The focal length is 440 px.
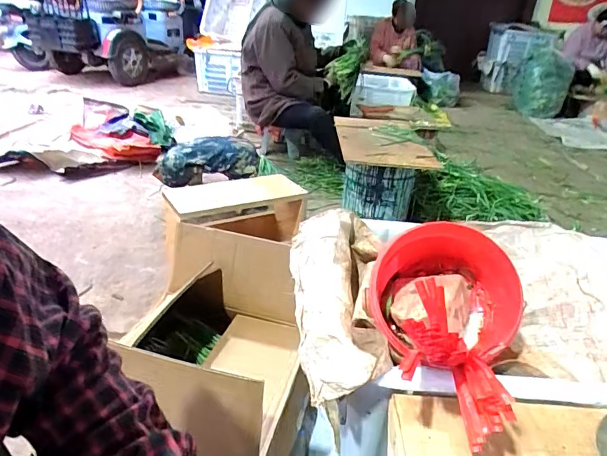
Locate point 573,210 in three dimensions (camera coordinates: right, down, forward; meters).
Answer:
(1.266, -0.084, 2.073)

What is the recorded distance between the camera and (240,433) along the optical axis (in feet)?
2.063

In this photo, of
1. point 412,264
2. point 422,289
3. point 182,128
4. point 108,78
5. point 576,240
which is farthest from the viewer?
point 108,78

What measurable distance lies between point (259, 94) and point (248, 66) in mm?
140

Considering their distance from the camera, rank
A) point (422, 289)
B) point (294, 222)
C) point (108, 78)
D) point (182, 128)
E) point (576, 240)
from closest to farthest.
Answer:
point (422, 289)
point (576, 240)
point (294, 222)
point (182, 128)
point (108, 78)

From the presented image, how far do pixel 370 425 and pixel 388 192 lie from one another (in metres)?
1.077

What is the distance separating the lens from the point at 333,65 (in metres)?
1.719

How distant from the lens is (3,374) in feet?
0.789

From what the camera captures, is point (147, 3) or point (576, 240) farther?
point (147, 3)

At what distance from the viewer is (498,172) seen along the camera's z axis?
7.242ft

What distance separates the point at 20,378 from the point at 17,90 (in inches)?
98.30

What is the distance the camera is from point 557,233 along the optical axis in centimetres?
97.8

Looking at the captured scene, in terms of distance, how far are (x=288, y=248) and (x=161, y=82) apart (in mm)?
2046

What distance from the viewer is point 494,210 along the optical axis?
1.715m

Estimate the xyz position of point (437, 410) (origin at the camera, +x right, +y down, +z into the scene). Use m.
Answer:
(0.184, 0.251, 0.605)

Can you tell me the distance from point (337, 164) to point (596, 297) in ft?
4.700

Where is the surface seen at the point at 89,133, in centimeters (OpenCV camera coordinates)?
(-93.0, -41.2, 192.1)

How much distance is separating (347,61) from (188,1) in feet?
3.888

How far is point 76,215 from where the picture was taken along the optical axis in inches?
60.90

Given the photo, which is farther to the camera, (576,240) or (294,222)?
(294,222)

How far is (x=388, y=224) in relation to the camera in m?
0.972

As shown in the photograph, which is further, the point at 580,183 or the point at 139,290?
the point at 580,183

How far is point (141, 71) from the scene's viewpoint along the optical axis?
2.636 metres
